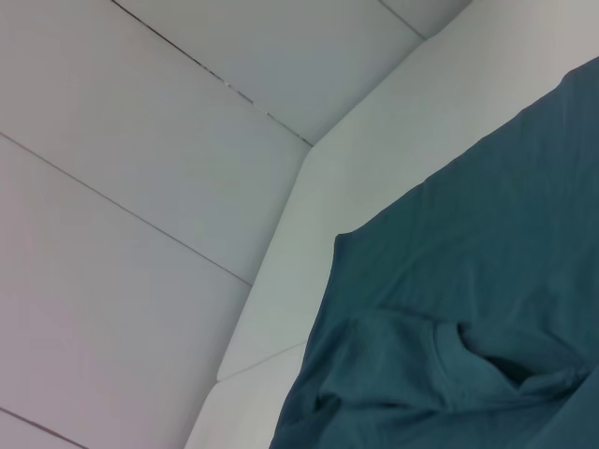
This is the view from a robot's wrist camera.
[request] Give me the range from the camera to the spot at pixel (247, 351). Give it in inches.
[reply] 36.6
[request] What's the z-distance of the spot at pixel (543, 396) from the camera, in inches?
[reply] 14.5
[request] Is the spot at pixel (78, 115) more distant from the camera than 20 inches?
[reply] Yes
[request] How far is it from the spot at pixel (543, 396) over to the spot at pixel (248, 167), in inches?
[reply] 38.5
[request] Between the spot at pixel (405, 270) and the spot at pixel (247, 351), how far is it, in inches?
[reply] 15.8
